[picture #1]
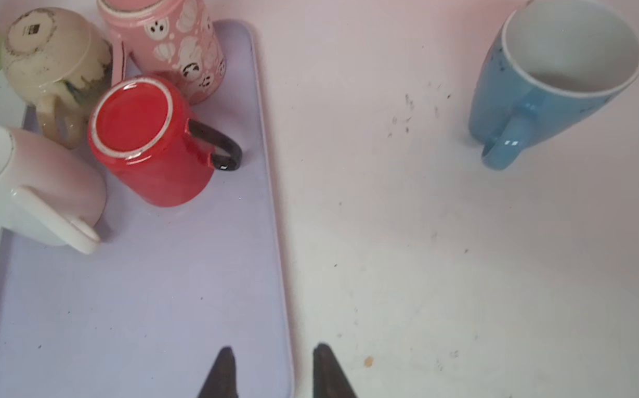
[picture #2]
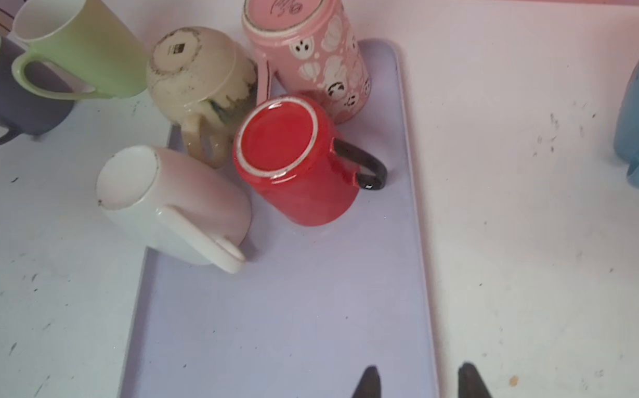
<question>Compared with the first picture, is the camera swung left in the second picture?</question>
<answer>Yes.</answer>
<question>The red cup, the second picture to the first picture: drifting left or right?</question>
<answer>Left.</answer>
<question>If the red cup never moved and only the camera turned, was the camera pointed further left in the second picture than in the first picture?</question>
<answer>Yes.</answer>
